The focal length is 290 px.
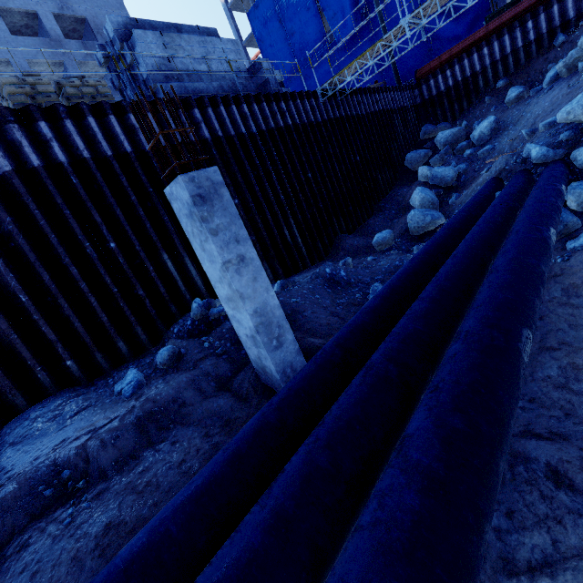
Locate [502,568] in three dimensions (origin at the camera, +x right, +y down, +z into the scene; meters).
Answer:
(2.09, 2.75, 2.89)

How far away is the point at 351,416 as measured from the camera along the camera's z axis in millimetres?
2654

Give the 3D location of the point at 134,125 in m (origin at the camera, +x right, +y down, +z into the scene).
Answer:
(-4.12, -4.36, 7.64)

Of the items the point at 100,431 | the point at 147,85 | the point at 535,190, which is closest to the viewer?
the point at 100,431

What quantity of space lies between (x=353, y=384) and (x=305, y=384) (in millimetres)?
626

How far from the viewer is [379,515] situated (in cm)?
180

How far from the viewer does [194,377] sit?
17.8ft

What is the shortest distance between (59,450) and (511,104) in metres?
22.0

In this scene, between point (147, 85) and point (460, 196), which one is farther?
point (460, 196)

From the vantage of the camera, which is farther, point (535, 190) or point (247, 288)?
point (535, 190)

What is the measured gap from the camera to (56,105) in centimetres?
656

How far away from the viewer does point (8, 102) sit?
692 cm

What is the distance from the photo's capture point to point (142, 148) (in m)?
7.79

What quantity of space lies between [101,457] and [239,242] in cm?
376

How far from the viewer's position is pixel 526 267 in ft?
12.9

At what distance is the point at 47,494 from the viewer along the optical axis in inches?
162

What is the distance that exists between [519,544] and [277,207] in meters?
10.2

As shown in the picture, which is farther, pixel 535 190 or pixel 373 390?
pixel 535 190

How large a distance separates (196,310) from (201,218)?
12.2 ft

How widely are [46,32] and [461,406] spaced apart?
139ft

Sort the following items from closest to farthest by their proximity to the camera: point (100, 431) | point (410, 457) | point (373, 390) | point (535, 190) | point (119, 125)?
point (410, 457), point (373, 390), point (100, 431), point (535, 190), point (119, 125)

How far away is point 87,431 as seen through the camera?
476 cm

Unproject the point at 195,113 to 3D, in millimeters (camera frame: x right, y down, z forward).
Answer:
(-2913, -5398, 8836)
